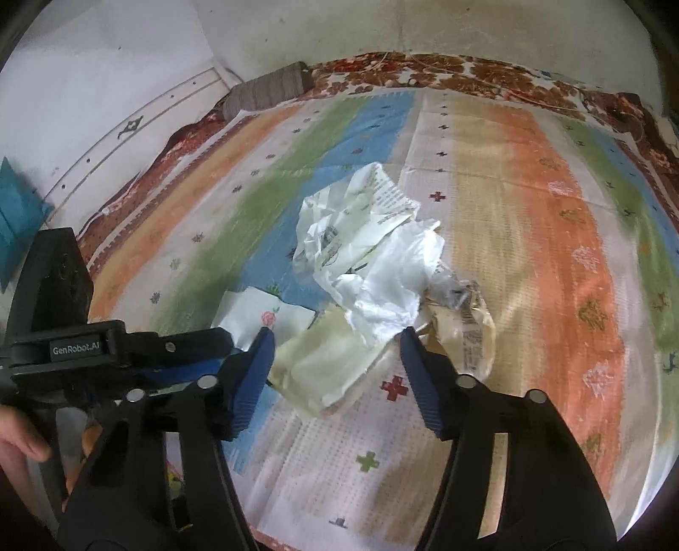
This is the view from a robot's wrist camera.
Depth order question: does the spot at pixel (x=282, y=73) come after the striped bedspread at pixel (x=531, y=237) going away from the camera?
yes
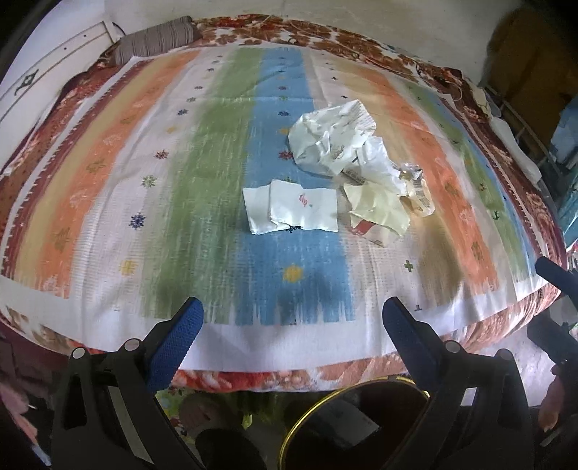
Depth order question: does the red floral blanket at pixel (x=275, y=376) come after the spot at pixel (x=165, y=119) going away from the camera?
no
